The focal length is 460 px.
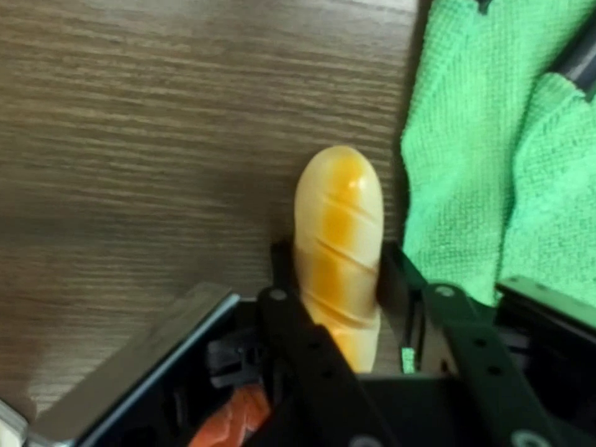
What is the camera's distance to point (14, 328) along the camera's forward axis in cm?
17.1

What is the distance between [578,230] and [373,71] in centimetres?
10.3

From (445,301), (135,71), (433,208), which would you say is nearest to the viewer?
(445,301)

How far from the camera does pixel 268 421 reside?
85 mm

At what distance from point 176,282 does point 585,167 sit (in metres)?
0.16

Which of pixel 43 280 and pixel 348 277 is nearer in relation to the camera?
pixel 348 277

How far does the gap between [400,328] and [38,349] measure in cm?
14.7

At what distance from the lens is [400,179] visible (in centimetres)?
17.4

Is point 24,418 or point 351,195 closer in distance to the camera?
point 351,195

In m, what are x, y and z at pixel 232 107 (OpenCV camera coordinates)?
(-0.023, -0.041, 0.158)

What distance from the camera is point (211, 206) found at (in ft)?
0.55

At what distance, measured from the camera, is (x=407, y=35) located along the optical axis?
159 mm

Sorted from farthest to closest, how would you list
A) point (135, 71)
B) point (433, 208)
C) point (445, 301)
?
point (433, 208) → point (135, 71) → point (445, 301)

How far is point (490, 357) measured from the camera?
0.09m

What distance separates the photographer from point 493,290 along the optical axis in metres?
0.19

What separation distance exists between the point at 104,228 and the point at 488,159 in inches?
5.67

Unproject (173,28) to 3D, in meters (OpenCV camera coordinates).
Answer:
(-0.041, -0.064, 0.148)

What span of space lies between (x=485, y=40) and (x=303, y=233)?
0.296 ft

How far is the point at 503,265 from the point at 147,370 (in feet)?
0.48

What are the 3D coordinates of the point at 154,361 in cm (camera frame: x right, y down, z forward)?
(-3.0, 2.9, 9.4)

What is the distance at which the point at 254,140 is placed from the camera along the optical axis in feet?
0.53

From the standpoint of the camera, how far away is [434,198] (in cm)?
17.6

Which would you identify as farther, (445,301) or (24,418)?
(24,418)
